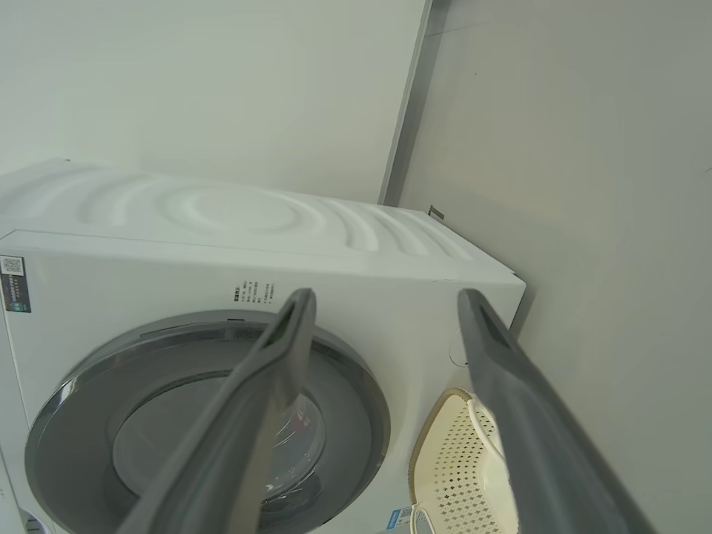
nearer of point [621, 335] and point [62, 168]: point [621, 335]
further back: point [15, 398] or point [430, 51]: point [430, 51]
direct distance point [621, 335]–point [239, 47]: 0.990 meters
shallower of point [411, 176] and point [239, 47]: point [239, 47]
